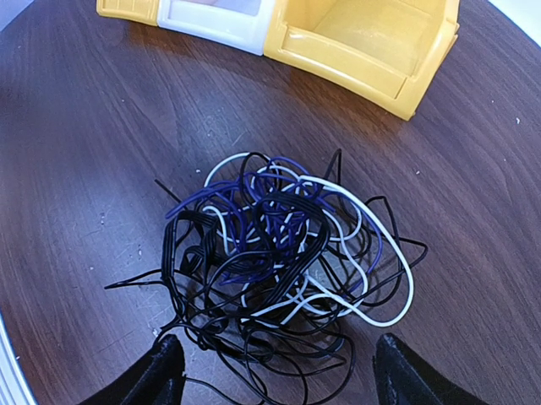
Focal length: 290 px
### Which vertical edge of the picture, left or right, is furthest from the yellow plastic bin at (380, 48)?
Left

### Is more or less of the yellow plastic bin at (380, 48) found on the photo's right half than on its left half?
More

